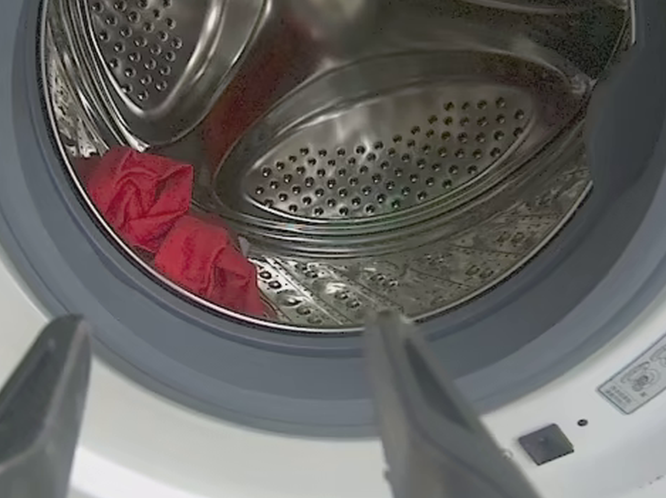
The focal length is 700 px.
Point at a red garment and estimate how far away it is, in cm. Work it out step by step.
Location: (198, 264)
Edges: (164, 238), (257, 284)
Apparent size = √((257 − 164)² + (284 − 238)²) = 104 px
Real size ≈ 7.8 cm
Distance = focal length × real size / apparent size = 700 × 7.8 / 104 = 52.5 cm
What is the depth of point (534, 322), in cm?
35.9
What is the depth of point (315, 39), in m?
0.66
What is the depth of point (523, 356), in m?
0.36
